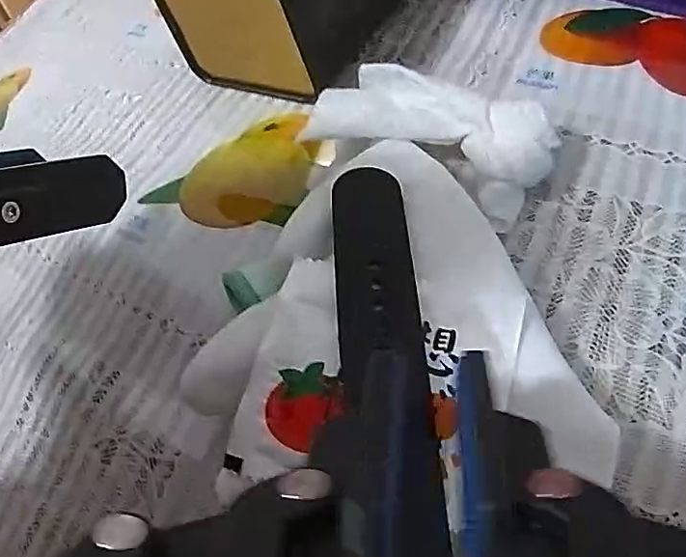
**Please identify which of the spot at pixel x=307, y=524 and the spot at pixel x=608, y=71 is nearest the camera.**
the spot at pixel x=307, y=524

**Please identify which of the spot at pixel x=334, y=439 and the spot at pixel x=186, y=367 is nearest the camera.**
the spot at pixel x=334, y=439

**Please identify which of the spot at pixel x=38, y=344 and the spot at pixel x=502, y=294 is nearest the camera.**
the spot at pixel x=502, y=294

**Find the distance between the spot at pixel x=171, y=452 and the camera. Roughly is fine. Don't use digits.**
seventeen centimetres

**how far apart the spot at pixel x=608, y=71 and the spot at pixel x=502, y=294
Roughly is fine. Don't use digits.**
twelve centimetres

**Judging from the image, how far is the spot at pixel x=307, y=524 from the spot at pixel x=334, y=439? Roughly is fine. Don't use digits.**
two centimetres

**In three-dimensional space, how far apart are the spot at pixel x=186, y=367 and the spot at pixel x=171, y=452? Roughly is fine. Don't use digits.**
three centimetres

